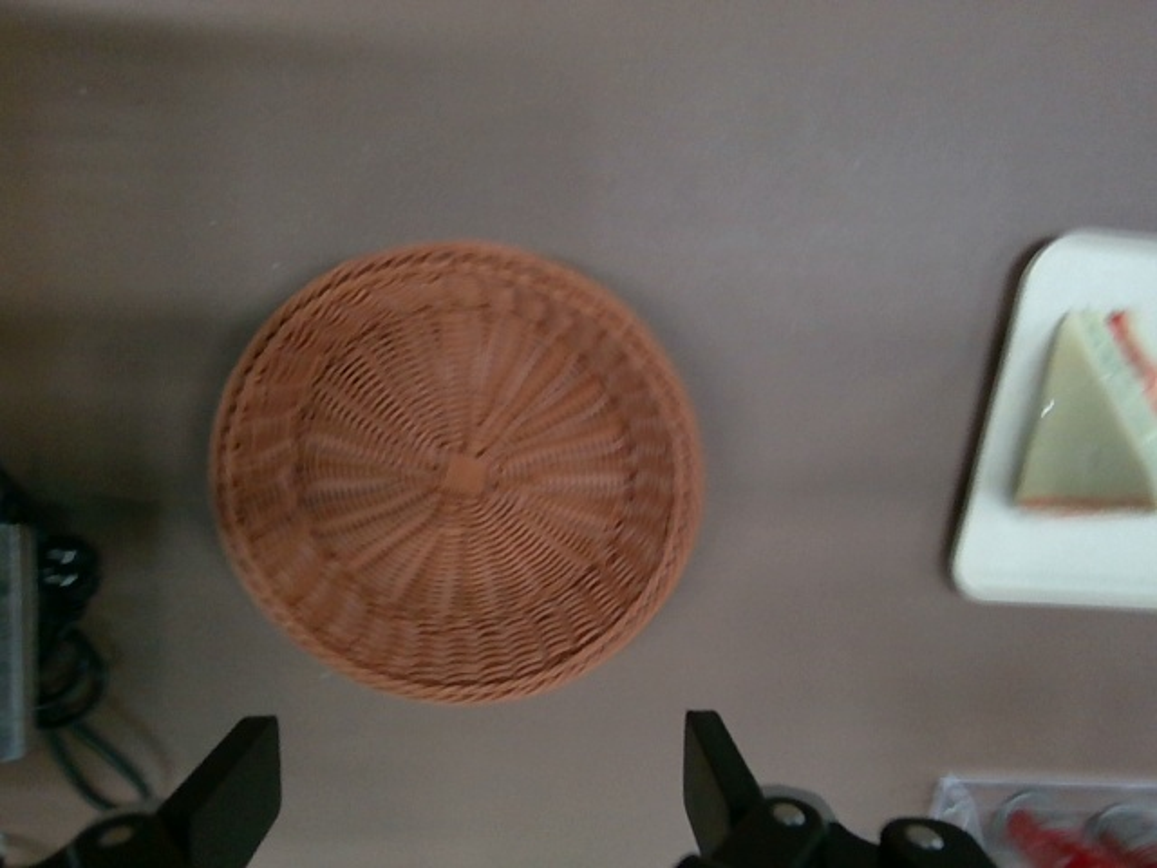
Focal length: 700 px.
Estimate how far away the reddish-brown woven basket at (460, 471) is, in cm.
41.5
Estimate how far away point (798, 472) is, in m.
0.493
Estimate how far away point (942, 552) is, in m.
0.518
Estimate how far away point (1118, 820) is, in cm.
58.0
